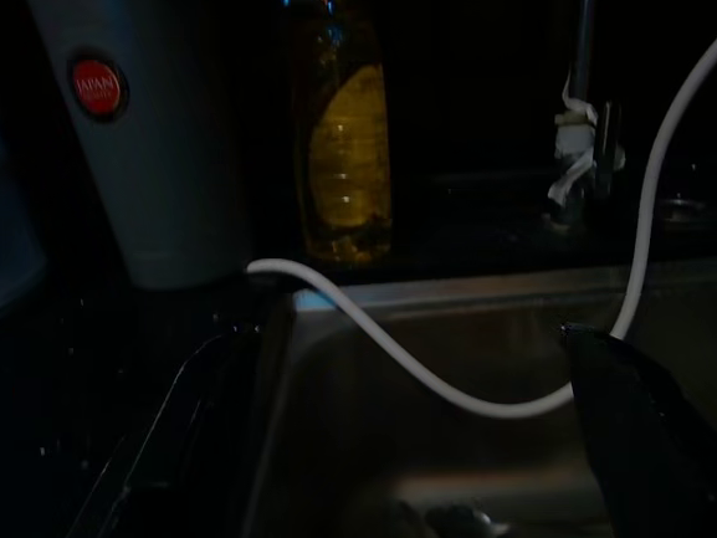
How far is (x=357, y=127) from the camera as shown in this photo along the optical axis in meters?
0.410

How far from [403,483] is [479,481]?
67 mm

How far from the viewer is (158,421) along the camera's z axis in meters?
0.074

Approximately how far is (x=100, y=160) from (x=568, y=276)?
37.2 centimetres

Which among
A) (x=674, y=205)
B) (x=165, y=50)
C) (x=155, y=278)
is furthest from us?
(x=674, y=205)

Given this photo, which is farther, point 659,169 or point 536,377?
point 536,377

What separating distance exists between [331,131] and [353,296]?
0.448ft

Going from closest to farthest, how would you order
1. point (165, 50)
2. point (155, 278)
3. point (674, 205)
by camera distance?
point (165, 50)
point (155, 278)
point (674, 205)

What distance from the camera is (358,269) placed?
42.8 cm

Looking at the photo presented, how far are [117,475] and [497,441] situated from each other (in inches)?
16.47

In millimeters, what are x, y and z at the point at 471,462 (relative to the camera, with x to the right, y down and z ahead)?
(99, 170, 441)

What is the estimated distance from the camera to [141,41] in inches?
13.01

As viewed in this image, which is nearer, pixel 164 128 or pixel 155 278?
pixel 164 128

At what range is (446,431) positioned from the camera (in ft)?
1.408

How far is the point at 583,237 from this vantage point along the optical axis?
431mm

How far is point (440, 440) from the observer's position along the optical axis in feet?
1.418

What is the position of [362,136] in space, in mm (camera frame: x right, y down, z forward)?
(3, -109, 412)

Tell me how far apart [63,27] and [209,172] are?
0.409ft

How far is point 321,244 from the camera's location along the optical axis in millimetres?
447

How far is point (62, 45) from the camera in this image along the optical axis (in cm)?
33.2

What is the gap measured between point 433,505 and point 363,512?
0.062 meters

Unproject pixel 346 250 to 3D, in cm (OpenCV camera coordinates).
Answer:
(-1.1, -1.7, 44.2)
